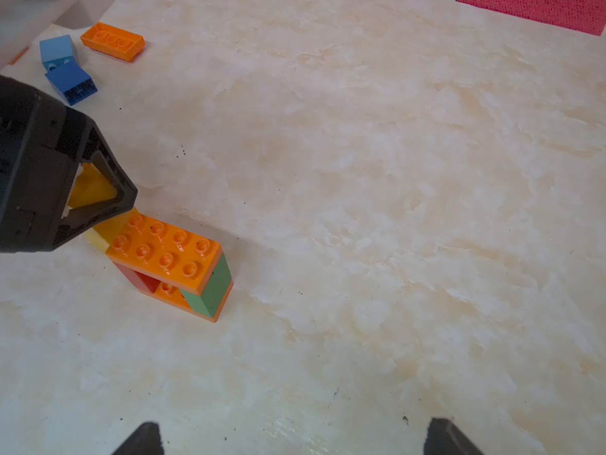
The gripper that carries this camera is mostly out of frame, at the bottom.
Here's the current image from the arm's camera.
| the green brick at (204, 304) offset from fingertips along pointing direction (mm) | 120 |
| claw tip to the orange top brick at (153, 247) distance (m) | 0.153 |
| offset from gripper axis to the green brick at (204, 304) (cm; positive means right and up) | [-5.7, -4.2] |
